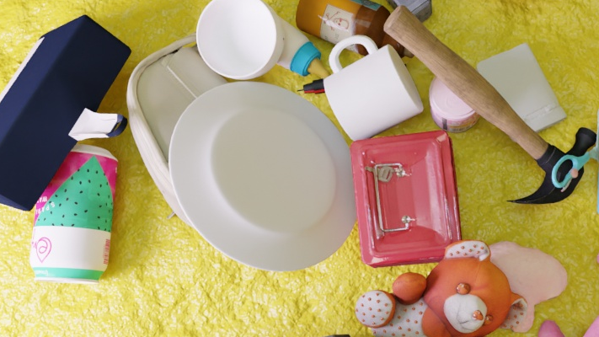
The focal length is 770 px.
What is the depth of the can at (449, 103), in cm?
96.1
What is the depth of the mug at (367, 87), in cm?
94.6
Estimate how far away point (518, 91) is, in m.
0.97
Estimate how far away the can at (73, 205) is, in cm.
95.5
